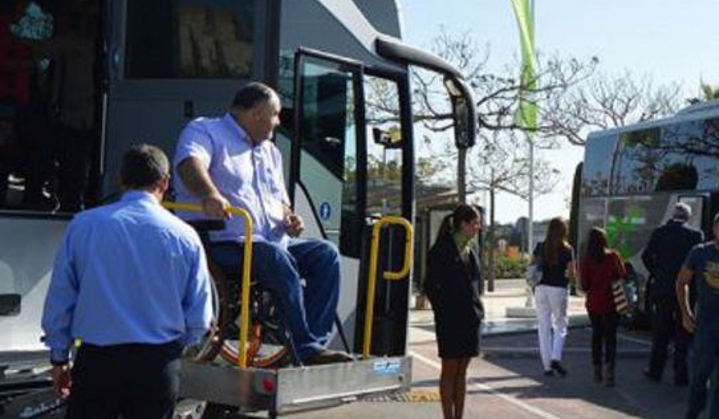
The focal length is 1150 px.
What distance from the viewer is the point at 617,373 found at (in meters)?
13.9

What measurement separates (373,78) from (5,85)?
2866 millimetres

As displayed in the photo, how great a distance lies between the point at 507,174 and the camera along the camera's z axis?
41.0 meters

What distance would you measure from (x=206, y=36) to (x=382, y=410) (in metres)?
4.76

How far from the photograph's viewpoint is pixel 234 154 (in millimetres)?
6577

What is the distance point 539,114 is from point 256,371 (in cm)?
2784

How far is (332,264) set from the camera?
7.06 meters

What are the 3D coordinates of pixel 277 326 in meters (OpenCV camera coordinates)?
(-0.47, 0.68, 6.73)

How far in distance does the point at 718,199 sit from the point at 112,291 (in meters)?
13.7

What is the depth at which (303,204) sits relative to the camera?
809 centimetres

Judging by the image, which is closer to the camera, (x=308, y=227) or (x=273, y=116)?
(x=273, y=116)

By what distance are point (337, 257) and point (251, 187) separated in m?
0.79

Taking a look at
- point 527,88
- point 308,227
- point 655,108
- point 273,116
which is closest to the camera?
point 273,116

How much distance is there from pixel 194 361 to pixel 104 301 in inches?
67.2

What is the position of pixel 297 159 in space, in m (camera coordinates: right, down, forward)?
(-0.43, -0.35, 8.05)

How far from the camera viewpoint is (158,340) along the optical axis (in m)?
4.92

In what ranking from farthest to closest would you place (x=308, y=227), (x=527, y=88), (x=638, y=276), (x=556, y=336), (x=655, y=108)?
(x=655, y=108) → (x=527, y=88) → (x=638, y=276) → (x=556, y=336) → (x=308, y=227)

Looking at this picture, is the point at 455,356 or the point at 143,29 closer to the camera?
the point at 143,29

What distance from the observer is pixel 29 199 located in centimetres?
744

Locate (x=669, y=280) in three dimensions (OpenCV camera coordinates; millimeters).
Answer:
(3550, 814, 12949)

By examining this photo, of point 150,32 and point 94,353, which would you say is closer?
point 94,353

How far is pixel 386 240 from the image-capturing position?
8.55 m

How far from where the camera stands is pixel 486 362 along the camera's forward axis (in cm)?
1485
